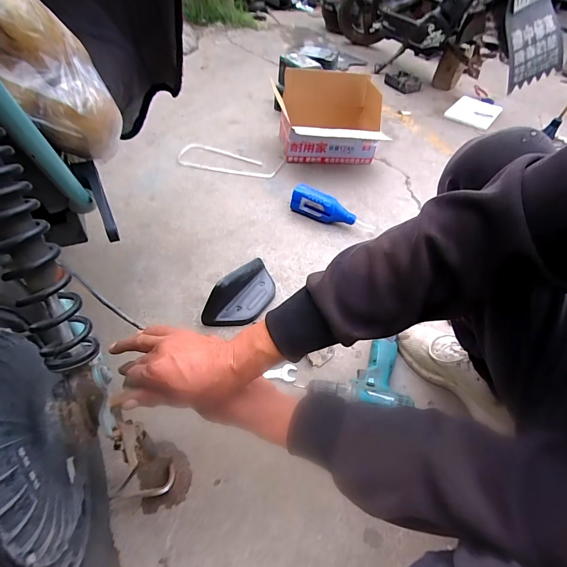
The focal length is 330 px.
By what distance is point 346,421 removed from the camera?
0.33 meters

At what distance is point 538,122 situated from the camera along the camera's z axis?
60.54 inches

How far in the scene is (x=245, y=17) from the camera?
216.7 cm

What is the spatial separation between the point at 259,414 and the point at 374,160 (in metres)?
1.04

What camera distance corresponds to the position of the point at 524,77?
4.196 ft

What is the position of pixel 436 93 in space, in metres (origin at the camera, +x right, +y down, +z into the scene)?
(0.734, -0.914, 1.566)

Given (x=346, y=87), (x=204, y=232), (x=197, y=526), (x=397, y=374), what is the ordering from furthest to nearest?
1. (x=346, y=87)
2. (x=204, y=232)
3. (x=397, y=374)
4. (x=197, y=526)

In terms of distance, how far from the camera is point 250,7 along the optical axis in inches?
86.81

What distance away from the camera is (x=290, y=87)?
44.04 inches

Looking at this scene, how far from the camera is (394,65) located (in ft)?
5.77

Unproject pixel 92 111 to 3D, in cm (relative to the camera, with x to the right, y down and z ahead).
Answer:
(-23.7, -21.4, 40.5)

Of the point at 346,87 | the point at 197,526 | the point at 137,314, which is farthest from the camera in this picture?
the point at 346,87

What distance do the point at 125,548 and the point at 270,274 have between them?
54.6 cm

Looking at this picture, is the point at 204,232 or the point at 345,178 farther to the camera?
the point at 345,178

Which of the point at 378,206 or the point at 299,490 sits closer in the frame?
the point at 299,490

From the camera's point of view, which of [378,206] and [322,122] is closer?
[378,206]

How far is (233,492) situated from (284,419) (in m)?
0.23

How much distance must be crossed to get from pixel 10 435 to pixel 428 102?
1804 millimetres

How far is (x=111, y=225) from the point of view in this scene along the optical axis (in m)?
0.45

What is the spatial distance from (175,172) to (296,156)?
0.40 metres

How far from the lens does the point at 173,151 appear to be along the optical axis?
108.4 cm

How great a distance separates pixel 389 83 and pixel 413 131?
1.519ft

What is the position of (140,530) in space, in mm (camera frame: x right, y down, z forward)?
(-203, 351, 464)
